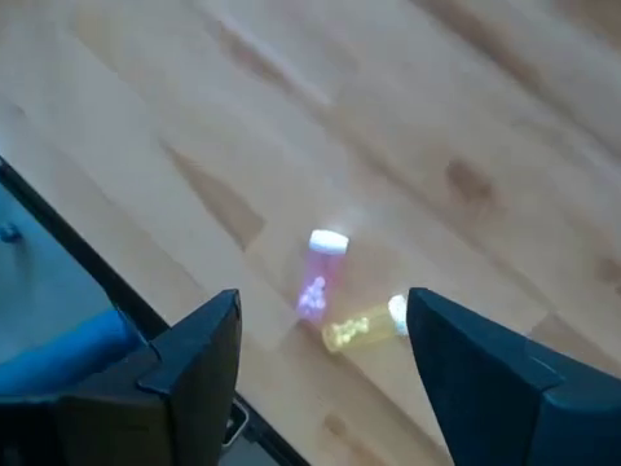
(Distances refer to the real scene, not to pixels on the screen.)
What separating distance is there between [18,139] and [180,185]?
176mm

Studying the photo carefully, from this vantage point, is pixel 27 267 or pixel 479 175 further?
pixel 27 267

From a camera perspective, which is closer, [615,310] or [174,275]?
[615,310]

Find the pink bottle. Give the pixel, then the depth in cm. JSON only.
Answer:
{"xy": [317, 275], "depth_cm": 32.3}

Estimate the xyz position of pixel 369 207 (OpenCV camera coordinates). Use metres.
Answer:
(0.042, -0.018, 0.306)

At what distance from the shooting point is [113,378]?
2.39 inches

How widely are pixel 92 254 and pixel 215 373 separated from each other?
34.6 centimetres

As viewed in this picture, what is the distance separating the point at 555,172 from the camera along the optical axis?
275mm

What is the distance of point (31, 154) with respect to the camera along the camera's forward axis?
375 mm

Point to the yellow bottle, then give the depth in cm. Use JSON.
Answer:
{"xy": [362, 328], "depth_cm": 31.8}

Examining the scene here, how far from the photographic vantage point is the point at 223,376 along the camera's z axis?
0.084 metres

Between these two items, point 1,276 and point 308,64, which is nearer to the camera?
point 308,64

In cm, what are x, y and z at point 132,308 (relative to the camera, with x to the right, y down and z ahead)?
(-16.0, 6.8, 36.9)

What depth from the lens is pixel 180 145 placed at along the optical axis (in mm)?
336

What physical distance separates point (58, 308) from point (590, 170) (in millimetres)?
1622

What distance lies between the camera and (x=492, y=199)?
0.286m

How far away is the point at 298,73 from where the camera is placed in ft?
1.001

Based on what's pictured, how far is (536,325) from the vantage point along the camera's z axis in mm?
290

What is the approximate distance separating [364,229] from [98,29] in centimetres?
27.5
